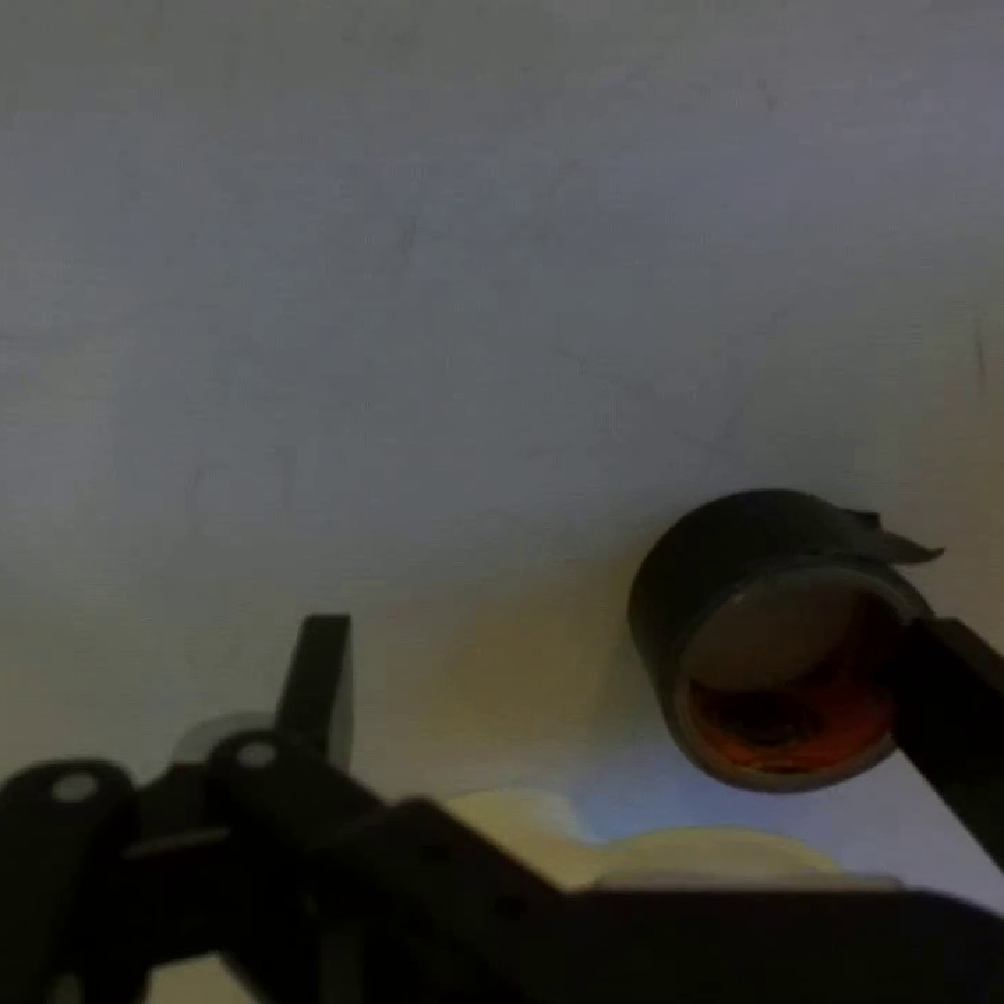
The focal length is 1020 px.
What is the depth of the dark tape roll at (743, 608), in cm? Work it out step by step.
True size ~ 5.4 cm
Edge pixels: (730, 782), (810, 496)
Size in the image = sqrt((810 - 730)**2 + (782 - 496)**2) = 297 px
Distance from the camera = focal length * true size / size in the image = 1020 * 5.4 / 297 = 18.5 cm
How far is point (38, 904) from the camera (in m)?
0.090
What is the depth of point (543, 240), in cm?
16.7
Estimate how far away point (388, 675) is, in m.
0.199
